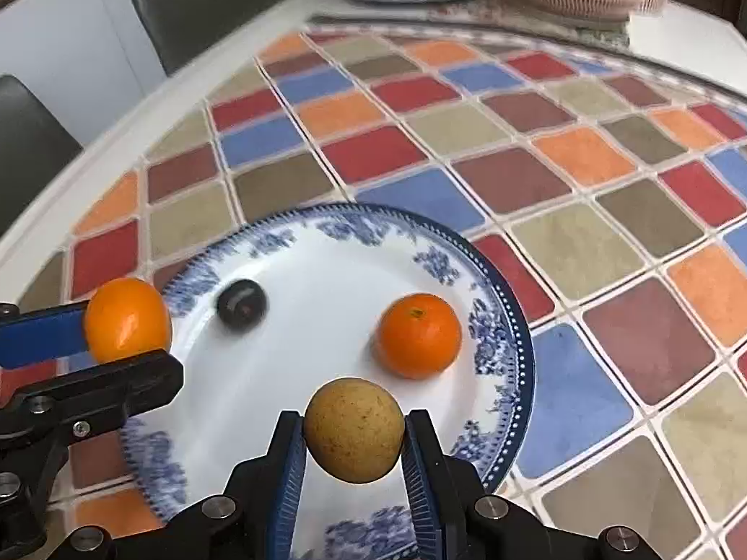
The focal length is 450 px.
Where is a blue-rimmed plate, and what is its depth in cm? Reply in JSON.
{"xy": [328, 268], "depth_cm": 26.2}
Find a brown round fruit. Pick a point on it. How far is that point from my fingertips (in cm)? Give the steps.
Where the fingertips would meet: pixel (356, 427), depth ≈ 12.9 cm
Brown round fruit: pixel (352, 424), depth ≈ 10.7 cm
Ahead = object depth - fingertip depth = 10.7 - 12.9 = -2.2 cm
Right of the fingertips ≈ -0.1 cm
Down from the fingertips ≈ -0.7 cm
Distance = √(ahead² + right² + down²) = √((-2.2)² + (-0.1)² + (-0.7)²) = 2.3 cm
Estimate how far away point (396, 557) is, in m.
0.157
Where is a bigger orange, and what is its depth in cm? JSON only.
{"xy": [128, 317], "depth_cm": 12.2}
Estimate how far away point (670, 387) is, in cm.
19.0
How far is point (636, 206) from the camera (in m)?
0.265
